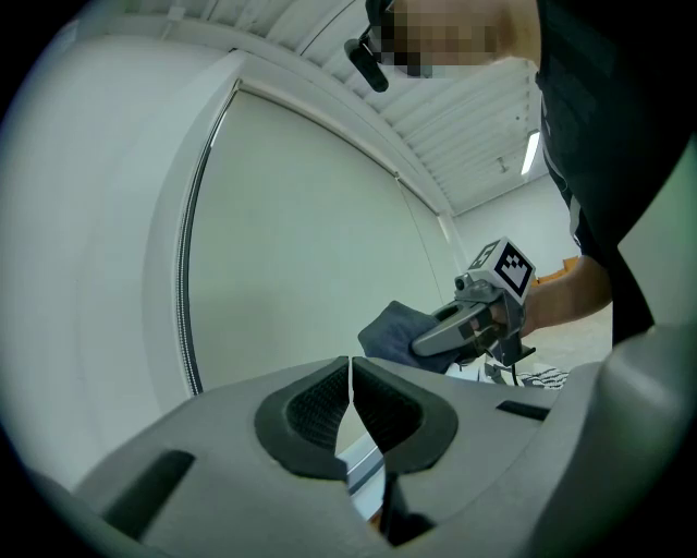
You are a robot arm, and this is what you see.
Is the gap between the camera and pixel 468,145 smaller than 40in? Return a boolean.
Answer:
false
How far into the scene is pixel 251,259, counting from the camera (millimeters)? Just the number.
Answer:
453
